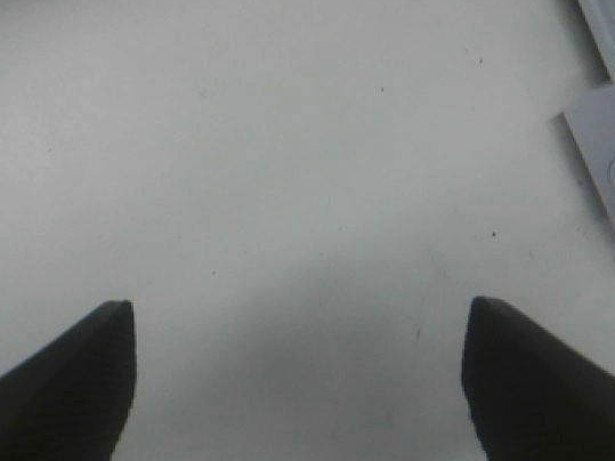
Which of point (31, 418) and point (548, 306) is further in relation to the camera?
point (548, 306)

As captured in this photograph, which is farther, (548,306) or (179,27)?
(548,306)

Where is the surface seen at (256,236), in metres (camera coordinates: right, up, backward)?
(-0.024, -0.003, -0.269)

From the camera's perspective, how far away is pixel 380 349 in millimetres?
284

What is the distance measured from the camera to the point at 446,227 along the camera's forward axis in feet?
0.958

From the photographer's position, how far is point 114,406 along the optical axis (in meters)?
0.108

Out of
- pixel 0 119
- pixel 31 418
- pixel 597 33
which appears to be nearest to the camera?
pixel 31 418

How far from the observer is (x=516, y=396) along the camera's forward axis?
101 mm

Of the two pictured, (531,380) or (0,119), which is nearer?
(531,380)

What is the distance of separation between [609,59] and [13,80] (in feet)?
0.912

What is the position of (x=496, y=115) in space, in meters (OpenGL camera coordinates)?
(0.100, 0.061, -0.299)

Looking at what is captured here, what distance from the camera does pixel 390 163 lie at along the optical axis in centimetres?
28.5

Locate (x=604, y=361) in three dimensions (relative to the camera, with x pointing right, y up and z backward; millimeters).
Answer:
(158, -69, -314)

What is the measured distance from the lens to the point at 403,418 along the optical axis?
0.287 m

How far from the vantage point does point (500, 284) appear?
0.299m

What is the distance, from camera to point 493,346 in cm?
10.8

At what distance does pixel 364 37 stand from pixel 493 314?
20.6 centimetres

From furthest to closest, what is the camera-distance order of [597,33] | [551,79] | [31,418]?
[551,79] → [597,33] → [31,418]

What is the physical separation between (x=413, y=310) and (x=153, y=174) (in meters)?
0.142

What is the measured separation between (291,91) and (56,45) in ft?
0.350

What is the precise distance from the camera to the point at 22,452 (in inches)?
2.92

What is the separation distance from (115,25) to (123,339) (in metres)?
0.188

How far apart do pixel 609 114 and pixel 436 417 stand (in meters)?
0.166
